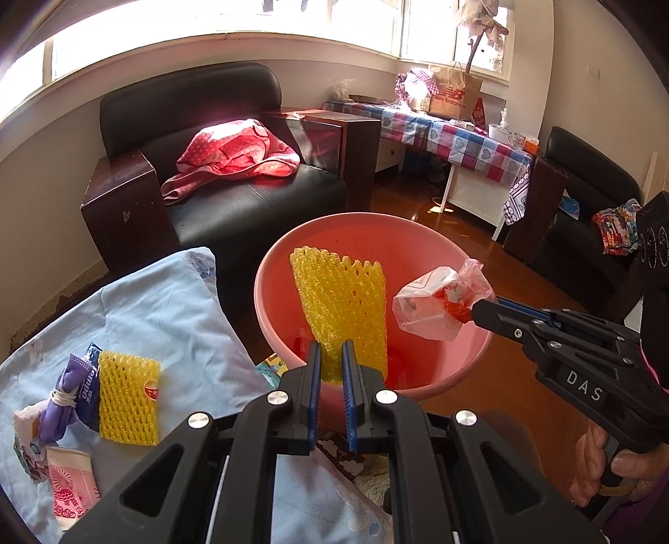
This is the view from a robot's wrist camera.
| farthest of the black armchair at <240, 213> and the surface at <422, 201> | surface at <422, 201> |
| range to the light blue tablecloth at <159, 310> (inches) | 9.1 |
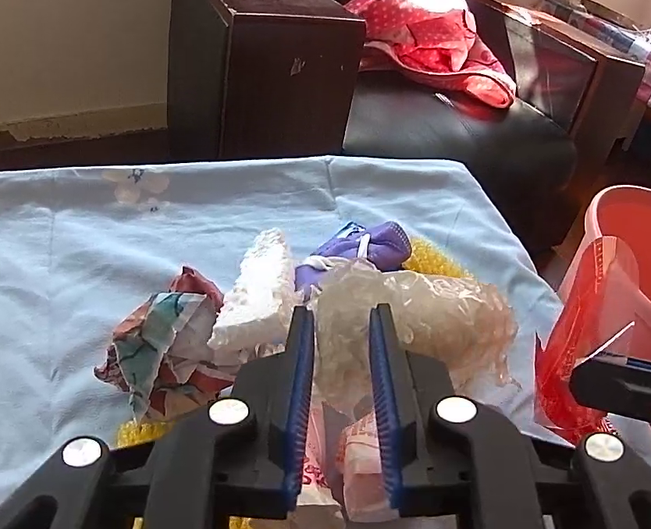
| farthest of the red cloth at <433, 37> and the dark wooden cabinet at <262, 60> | red cloth |
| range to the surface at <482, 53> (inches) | 41.7 |
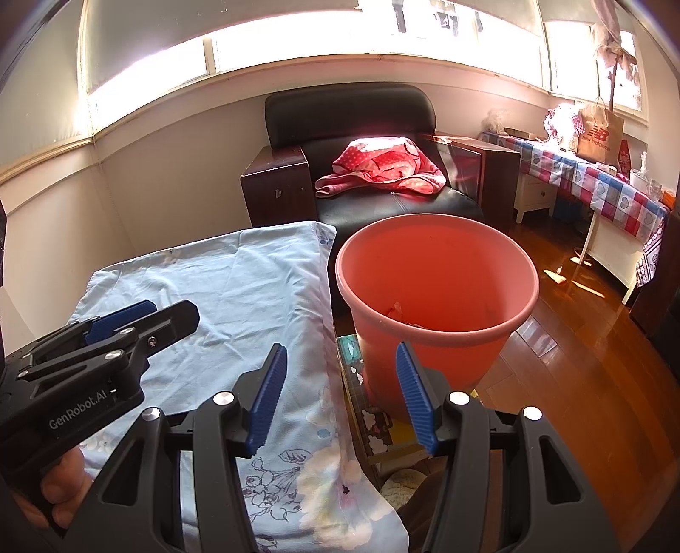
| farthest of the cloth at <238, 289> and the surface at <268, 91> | surface at <268, 91> |
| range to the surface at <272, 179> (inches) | 24.2 |
